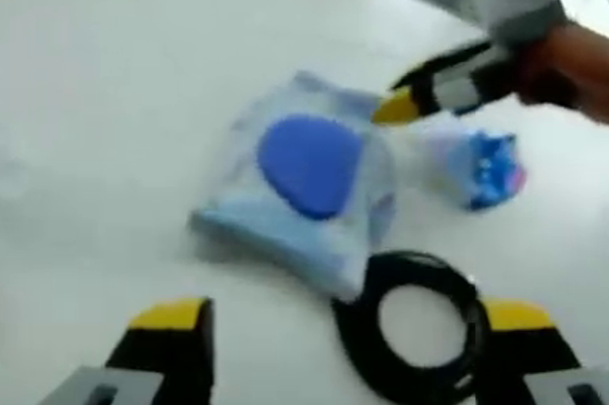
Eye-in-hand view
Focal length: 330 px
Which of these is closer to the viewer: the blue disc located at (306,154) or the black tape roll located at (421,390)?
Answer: The black tape roll.
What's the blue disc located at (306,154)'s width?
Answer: Roughly 7.3cm.
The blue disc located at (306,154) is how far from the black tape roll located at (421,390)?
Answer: Roughly 17.2cm.
